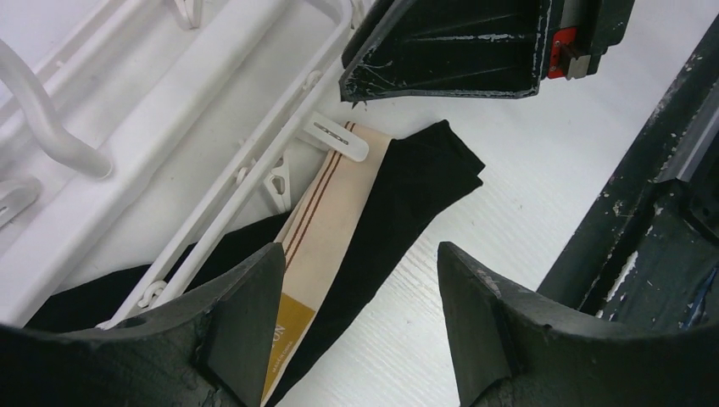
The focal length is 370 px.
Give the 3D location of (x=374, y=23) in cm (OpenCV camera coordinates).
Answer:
(0.4, -8.1, 16.4)

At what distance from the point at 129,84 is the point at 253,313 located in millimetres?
196

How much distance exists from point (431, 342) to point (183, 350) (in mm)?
195

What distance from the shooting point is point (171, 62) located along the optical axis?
0.766 feet

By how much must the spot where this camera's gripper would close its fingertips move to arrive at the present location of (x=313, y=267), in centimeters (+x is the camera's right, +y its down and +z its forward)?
(-2.7, 1.6, 5.4)

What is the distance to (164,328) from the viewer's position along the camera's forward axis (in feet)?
0.221

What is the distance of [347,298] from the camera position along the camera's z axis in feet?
0.696

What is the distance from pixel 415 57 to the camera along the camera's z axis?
0.138 metres

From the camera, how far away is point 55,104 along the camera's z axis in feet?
0.679

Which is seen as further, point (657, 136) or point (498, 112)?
point (657, 136)

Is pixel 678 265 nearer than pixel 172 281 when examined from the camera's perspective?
No

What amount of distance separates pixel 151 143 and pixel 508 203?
0.749 feet

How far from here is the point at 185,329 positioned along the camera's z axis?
0.225ft

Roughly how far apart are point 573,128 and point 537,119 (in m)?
0.031

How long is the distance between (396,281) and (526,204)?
113 mm

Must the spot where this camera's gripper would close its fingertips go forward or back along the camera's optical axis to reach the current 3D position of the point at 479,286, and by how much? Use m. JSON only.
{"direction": "back", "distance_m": 0.054}

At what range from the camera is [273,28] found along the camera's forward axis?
0.251m

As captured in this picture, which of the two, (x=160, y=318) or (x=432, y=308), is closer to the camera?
(x=160, y=318)

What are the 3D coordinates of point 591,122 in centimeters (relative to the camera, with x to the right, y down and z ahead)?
(18.0, -6.5, 28.9)

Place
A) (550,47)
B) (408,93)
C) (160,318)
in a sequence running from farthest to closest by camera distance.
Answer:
(408,93)
(550,47)
(160,318)

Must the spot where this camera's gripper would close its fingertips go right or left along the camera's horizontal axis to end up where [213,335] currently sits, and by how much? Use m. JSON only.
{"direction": "left", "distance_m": 0.031}

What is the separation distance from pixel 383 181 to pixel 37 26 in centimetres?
23.0

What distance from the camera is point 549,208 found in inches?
10.55

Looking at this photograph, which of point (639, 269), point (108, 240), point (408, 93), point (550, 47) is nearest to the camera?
point (550, 47)

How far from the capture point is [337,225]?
213 millimetres

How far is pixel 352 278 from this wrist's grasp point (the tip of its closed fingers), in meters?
0.067

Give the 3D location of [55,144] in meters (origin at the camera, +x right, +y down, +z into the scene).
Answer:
(-0.128, -0.025, 0.150)
